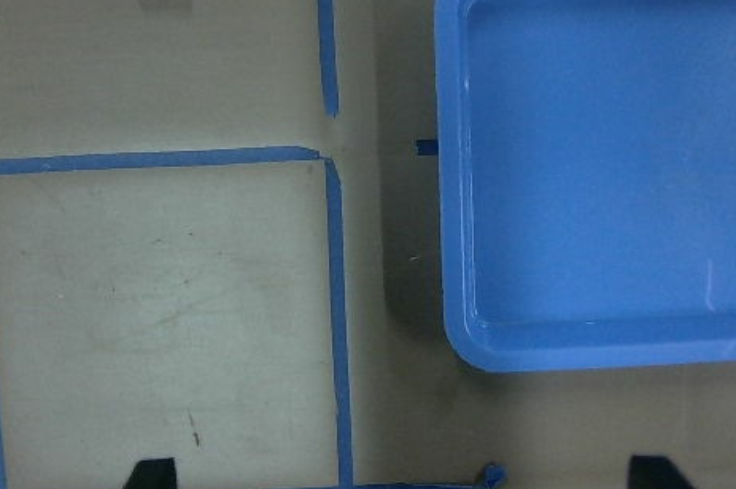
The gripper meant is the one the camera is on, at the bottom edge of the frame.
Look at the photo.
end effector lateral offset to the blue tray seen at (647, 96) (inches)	right: 7.1
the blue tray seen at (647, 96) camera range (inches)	19.0
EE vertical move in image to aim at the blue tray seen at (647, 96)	up
